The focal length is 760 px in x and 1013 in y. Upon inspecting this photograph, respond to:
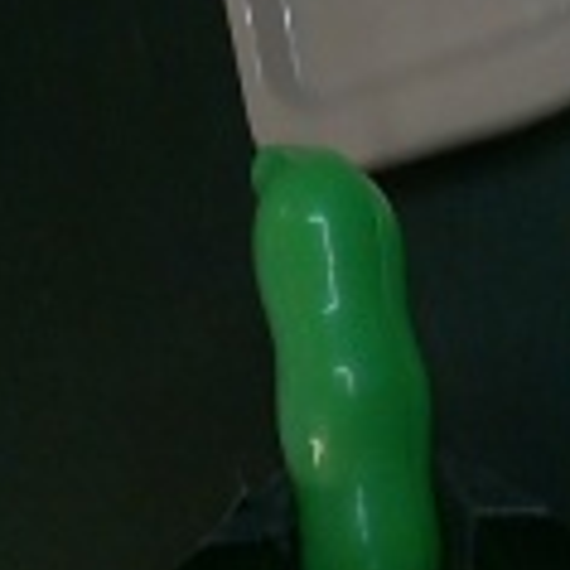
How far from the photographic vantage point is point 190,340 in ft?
0.701

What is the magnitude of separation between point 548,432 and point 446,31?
0.247ft

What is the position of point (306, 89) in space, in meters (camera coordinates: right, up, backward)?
(0.006, 0.037, -0.202)

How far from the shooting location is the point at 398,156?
0.606 ft

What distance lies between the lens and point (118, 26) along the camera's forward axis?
23.3 centimetres

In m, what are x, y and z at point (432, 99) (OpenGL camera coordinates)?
(0.035, 0.032, -0.182)

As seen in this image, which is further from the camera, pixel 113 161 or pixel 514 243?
pixel 113 161

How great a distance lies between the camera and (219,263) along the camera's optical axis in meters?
0.212

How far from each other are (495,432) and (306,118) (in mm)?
75

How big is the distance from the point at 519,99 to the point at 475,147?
0.014 metres

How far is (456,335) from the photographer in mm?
181

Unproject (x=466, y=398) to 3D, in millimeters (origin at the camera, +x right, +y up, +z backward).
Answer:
(43, -20, -179)

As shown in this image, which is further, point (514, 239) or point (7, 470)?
point (7, 470)

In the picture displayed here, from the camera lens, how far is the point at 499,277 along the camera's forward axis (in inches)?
7.02

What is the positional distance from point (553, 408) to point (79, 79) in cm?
15.4

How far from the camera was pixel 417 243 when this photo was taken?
0.614 ft

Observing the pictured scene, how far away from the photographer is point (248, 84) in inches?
7.97

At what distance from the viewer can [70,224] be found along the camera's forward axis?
23.4cm

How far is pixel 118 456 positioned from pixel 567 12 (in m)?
0.147

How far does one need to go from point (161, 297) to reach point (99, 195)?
3.2 cm
